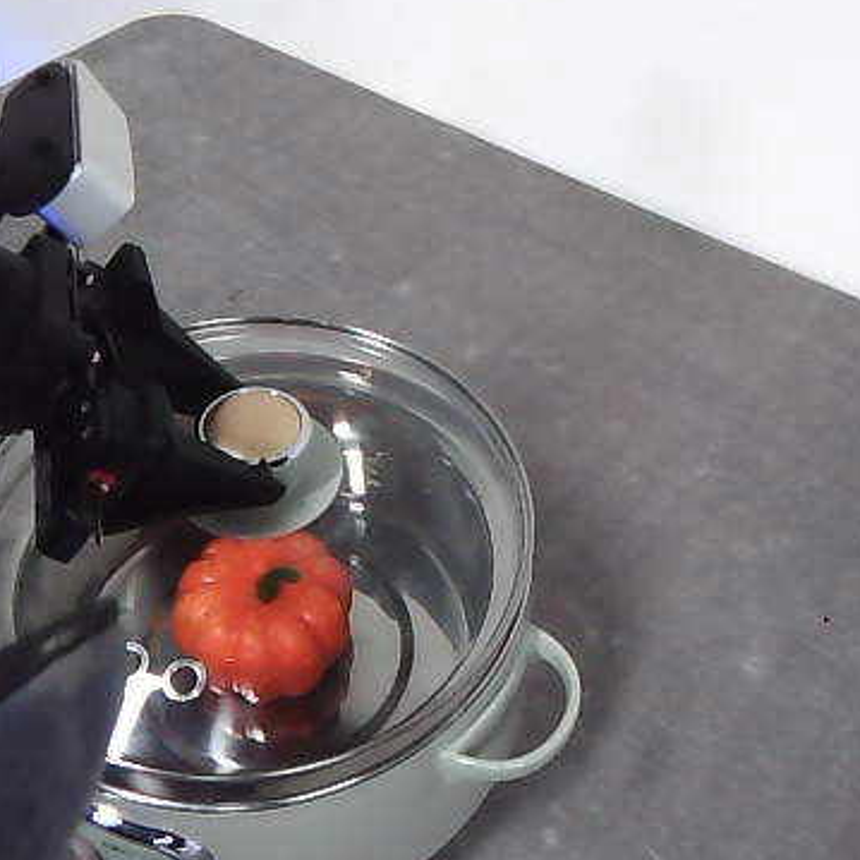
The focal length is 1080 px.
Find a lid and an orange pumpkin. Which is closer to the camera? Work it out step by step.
Lid: at (418, 473), depth ~ 54.1 cm
Orange pumpkin: at (262, 612), depth ~ 47.2 cm
Depths: 47.2 < 54.1
Answer: orange pumpkin
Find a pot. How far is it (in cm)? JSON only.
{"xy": [322, 834], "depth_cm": 41.4}
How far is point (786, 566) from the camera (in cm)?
64.6
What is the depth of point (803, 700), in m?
0.586
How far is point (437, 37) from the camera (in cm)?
88.8
